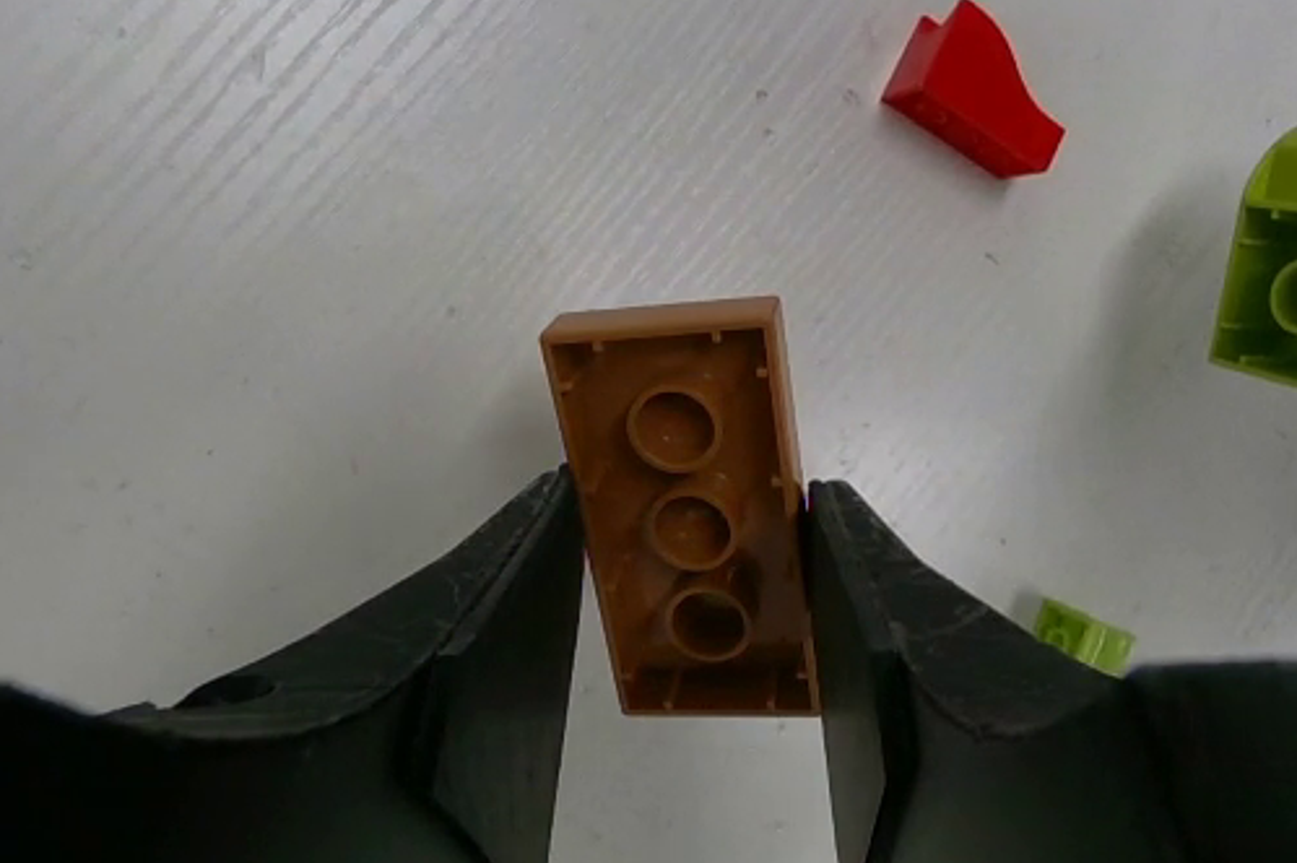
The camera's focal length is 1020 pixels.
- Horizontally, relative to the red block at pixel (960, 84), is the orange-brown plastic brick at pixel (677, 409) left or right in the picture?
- left
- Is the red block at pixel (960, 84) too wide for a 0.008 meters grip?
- yep
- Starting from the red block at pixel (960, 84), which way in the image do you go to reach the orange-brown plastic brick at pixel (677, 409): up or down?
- down
